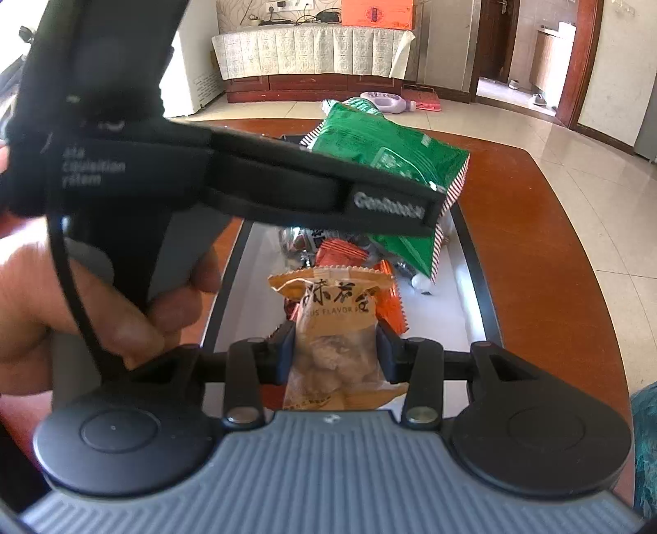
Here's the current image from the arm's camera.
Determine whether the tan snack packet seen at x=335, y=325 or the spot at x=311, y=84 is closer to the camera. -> The tan snack packet seen at x=335, y=325, by the look of it.
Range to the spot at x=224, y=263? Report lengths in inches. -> About 10.1 in from the camera.
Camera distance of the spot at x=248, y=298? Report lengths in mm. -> Its depth is about 233 mm.
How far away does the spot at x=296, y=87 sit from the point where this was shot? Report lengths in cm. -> Depth: 176.9 cm.
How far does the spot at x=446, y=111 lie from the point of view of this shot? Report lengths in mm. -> 1767 mm, roughly.
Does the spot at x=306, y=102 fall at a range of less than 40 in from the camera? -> no
